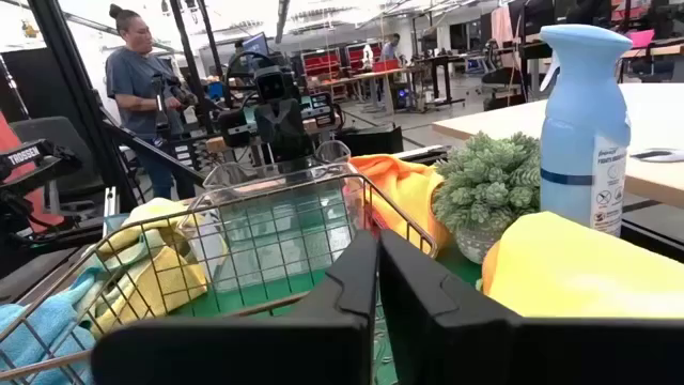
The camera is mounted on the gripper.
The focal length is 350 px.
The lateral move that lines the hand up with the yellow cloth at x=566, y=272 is 14.4 cm to the right.
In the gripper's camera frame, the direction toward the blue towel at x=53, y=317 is down.
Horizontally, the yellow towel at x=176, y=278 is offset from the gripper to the left.
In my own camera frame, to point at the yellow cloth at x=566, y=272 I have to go down.
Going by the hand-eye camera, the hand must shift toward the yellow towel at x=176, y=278 down.
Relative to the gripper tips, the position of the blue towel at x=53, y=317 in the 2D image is lower.
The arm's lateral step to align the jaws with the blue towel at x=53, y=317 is 28.0 cm to the left.
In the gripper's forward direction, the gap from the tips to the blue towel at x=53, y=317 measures 16.4 cm.
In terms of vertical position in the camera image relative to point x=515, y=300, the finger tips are further up.
